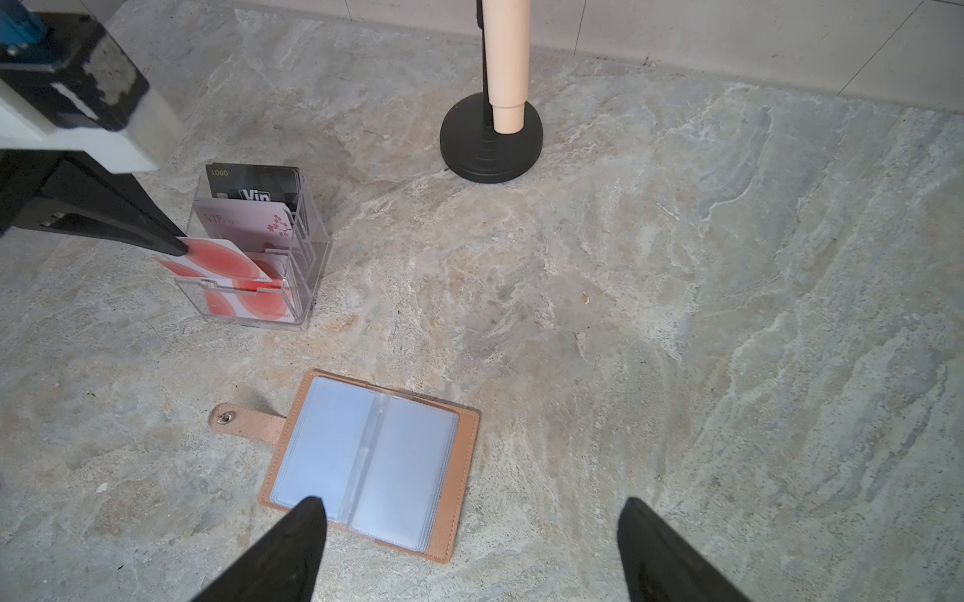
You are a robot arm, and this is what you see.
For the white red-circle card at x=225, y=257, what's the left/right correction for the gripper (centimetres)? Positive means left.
18.9
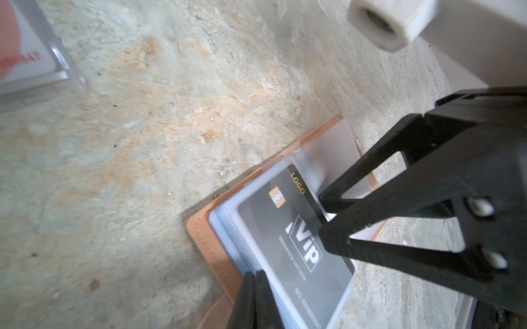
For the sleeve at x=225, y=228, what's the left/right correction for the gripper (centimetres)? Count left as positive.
1.6
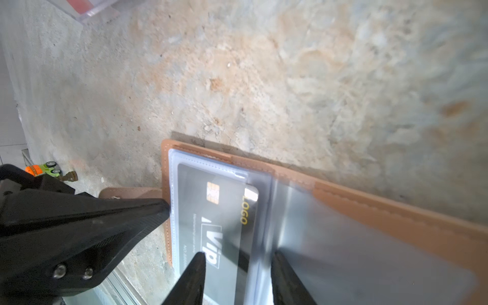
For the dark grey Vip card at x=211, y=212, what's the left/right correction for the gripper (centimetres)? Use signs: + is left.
1.8
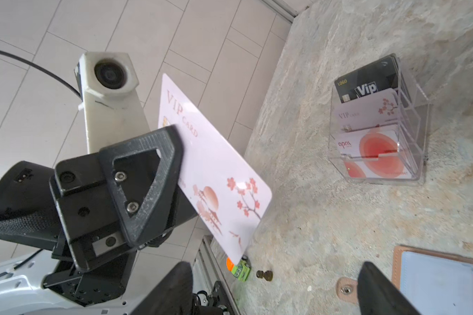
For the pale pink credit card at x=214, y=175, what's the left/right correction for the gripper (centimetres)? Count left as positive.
3.1
